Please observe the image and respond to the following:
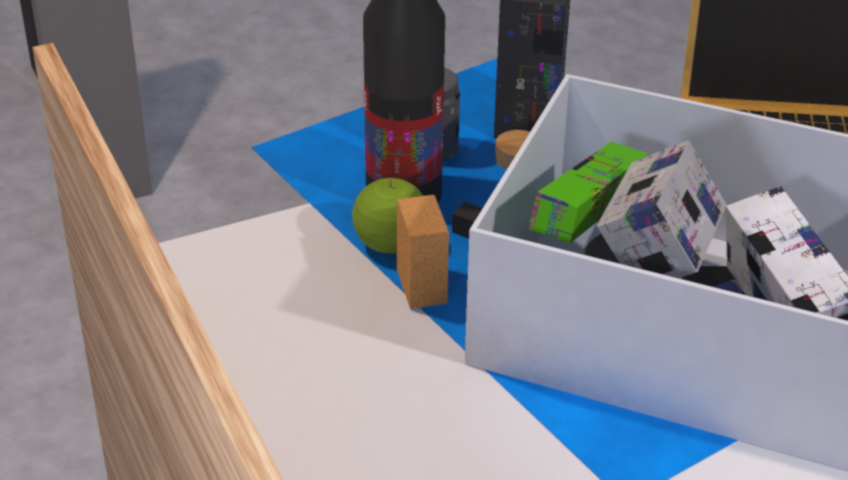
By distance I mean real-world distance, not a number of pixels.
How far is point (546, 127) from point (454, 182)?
209 mm

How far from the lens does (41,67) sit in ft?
4.76

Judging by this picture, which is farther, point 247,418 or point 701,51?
point 701,51

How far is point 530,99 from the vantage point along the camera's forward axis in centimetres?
178.5

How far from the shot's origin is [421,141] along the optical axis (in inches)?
64.78

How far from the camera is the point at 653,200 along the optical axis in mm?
1368

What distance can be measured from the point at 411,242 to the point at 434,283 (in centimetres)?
6.3

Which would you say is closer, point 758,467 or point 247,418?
point 247,418

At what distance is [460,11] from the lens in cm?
378.1

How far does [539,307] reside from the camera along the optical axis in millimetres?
1428

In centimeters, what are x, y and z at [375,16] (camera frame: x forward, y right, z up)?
(156.9, -5.1, 23.4)

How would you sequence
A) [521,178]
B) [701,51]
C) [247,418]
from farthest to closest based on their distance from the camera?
[701,51]
[521,178]
[247,418]

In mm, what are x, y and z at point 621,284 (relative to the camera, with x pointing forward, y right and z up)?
(1374, 181, -41)

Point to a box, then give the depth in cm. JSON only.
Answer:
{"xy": [422, 251], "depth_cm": 153.1}

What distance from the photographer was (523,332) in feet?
4.77

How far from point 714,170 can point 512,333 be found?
1.059 ft

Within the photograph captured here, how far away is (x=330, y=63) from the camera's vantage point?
3.58m

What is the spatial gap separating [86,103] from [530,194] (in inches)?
63.01
